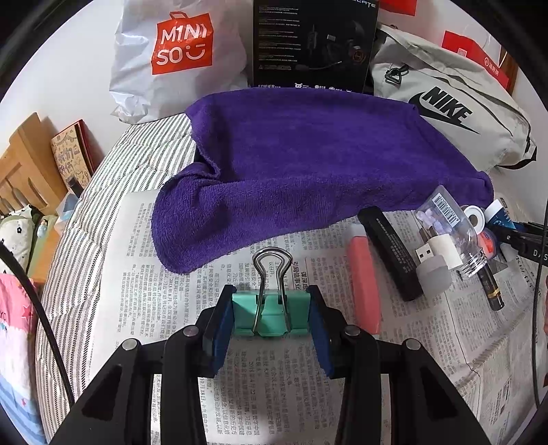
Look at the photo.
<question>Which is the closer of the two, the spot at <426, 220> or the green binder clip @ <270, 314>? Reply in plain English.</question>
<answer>The green binder clip @ <270, 314>, it seems.</answer>
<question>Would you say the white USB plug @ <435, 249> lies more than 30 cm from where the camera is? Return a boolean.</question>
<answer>false</answer>
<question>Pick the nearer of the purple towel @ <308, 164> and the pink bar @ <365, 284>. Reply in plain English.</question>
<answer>It's the pink bar.</answer>
